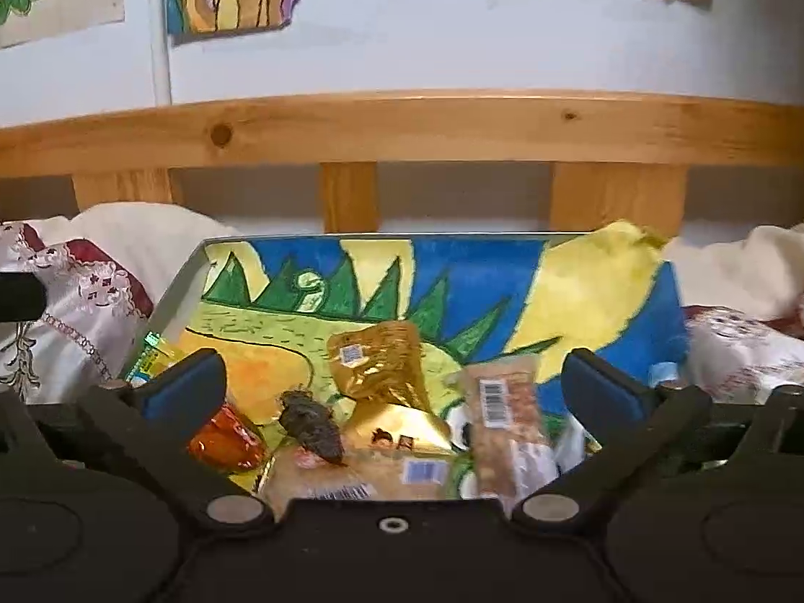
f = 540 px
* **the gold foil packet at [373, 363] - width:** 5.5 cm
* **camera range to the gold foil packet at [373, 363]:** 32.8 cm
